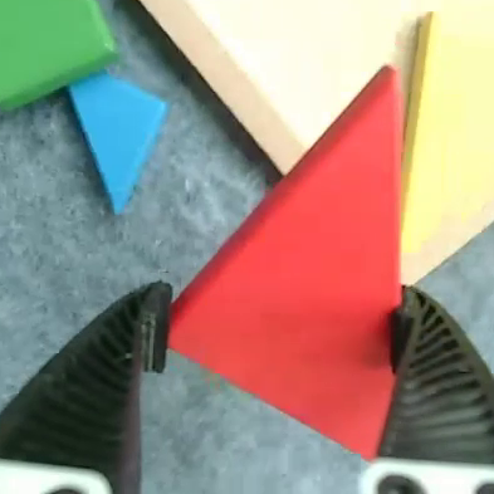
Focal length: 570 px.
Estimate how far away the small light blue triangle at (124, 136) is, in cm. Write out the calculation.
Physical size ≈ 2.1 cm
Edge pixels: (90, 150), (163, 121)
Apparent size = √((163 − 90)² + (150 − 121)²) = 79 px
Distance = focal length × physical size ÷ apparent size = 570 × 2.1 ÷ 79 = 15.2 cm
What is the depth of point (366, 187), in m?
0.102
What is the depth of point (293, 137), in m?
0.159
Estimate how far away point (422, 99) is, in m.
0.157
